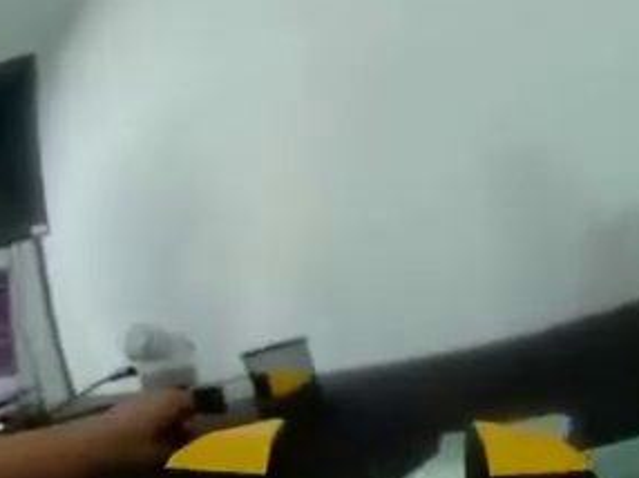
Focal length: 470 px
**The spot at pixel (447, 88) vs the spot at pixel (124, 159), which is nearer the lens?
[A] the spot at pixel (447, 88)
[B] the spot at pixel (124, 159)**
A

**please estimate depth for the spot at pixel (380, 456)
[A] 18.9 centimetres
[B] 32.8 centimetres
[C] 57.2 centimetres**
B

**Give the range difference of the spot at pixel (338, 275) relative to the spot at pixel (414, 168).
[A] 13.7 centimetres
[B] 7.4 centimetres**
A

